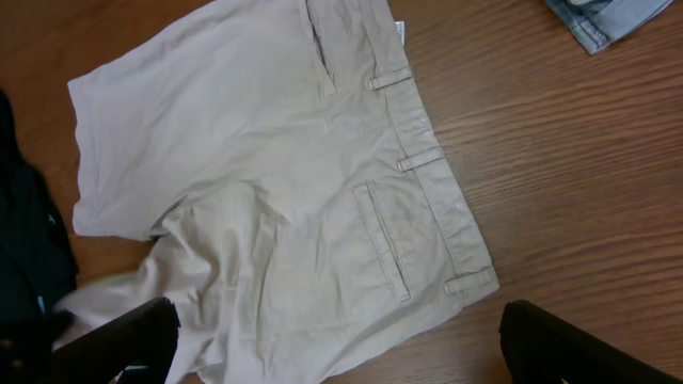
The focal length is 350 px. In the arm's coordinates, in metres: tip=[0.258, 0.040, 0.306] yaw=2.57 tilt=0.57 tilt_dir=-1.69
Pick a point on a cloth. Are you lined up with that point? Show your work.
Cloth: pixel (261, 154)
Spot straight below the gripper: (414, 242)
Error right in the image ≈ -0.200 m
Error up in the image ≈ 0.113 m
Image right, in the arm's axes = (cos(yaw), sin(yaw)) = (cos(2.57), sin(2.57)) = (-0.841, 0.541)
Image up, in the arm's axes = (-sin(yaw), cos(yaw)) = (-0.541, -0.841)
Move = error right × image right + error up × image up = -0.200 × (-0.841, 0.541) + 0.113 × (-0.541, -0.841) = (0.107, -0.203) m
Target = tip + move = (0.258, 0.040) + (0.107, -0.203) = (0.365, -0.163) m
Distance to move = √(0.107² + (-0.203)²) = 0.229 m
Lined up (within 0.02 m)? 0.229 ≥ 0.02, so no
